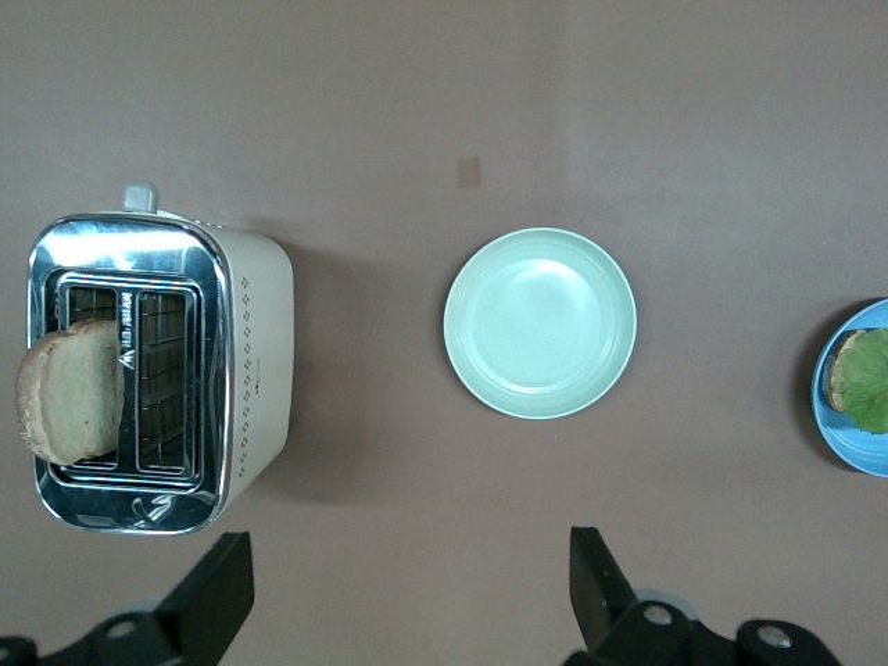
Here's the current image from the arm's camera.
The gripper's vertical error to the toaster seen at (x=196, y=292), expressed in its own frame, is 76 millimeters up.
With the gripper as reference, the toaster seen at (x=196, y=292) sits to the left.
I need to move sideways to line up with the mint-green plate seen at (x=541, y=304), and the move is 108 millimeters right.
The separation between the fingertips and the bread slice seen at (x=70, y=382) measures 343 millimeters.
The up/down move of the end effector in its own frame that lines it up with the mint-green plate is 63 millimeters up.
